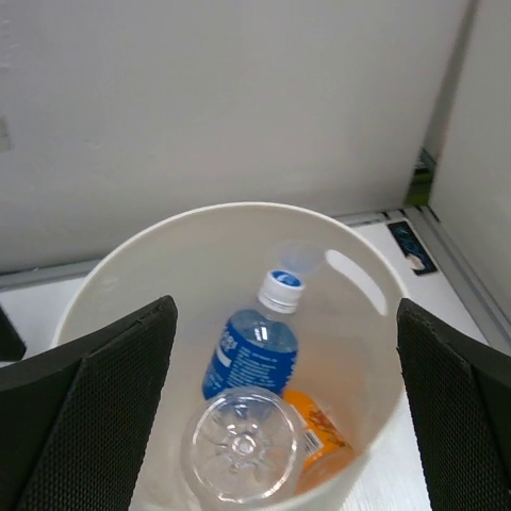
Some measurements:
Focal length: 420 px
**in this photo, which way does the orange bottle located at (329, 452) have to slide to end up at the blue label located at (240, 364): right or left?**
left

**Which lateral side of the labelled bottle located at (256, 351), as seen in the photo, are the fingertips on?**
right

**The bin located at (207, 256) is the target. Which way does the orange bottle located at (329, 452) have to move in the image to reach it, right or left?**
left

